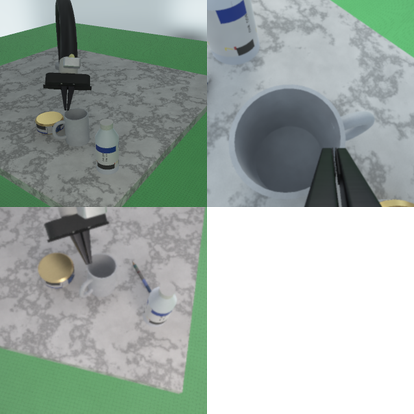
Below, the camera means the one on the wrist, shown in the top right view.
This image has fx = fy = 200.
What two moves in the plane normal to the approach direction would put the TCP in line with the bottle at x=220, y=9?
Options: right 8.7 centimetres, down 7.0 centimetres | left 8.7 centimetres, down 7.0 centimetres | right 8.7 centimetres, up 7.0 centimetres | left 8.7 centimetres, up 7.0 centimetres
left 8.7 centimetres, up 7.0 centimetres
